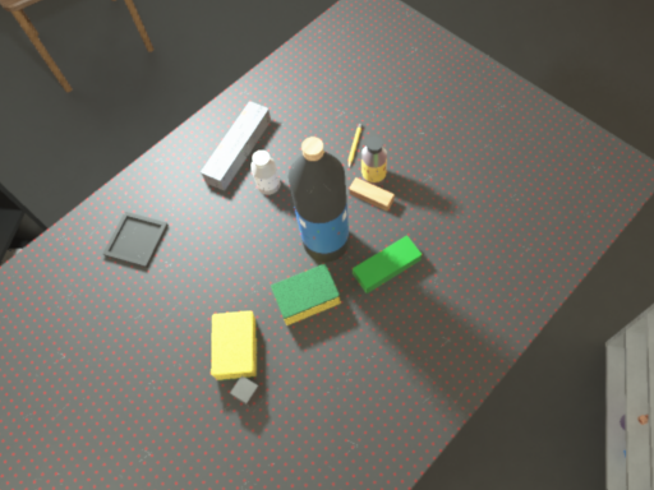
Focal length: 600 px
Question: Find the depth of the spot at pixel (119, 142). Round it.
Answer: 2.4 metres

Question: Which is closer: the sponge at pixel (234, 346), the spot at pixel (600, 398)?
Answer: the sponge at pixel (234, 346)

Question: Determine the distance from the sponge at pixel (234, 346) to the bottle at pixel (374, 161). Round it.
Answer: 0.4 metres

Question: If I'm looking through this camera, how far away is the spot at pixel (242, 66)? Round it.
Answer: 2.6 metres

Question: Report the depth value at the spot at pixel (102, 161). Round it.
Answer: 2.4 metres

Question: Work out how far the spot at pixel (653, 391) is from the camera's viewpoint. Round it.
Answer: 1.6 metres

